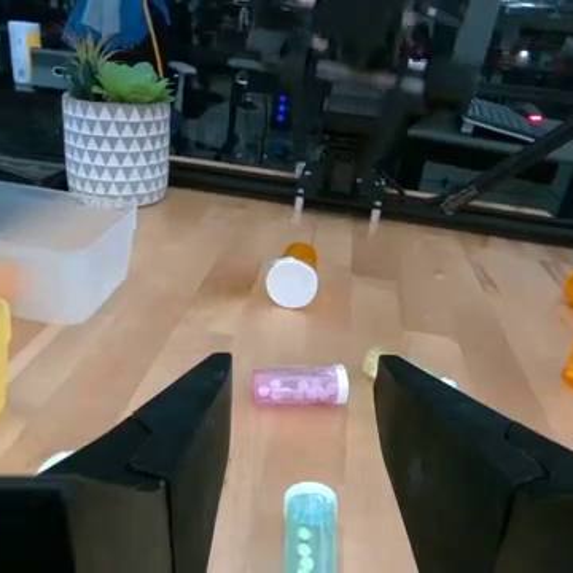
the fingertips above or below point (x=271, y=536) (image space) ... Above.
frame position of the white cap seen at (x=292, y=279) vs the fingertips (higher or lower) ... Higher.
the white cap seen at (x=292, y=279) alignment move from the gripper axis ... 1.7cm to the right and 8.9cm down.
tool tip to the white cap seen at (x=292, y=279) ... 34.4cm.
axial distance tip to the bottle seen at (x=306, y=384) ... 20.4cm.
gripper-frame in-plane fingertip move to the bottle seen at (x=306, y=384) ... 2.0cm to the right and 11.9cm down.
